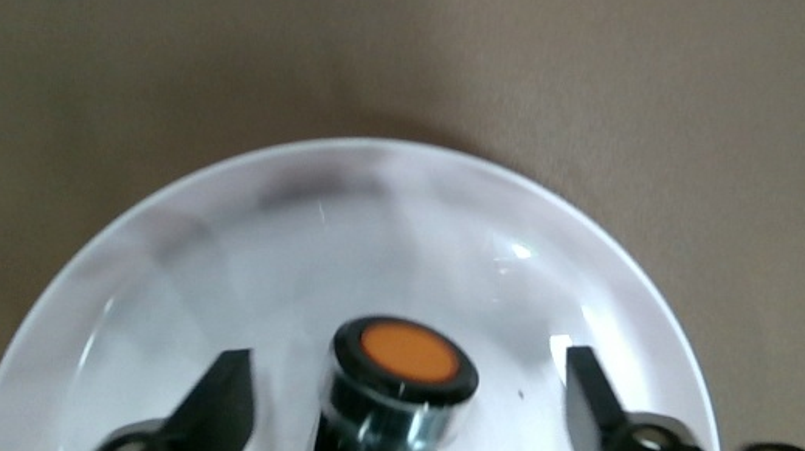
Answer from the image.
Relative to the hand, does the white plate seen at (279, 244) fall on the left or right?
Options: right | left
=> left
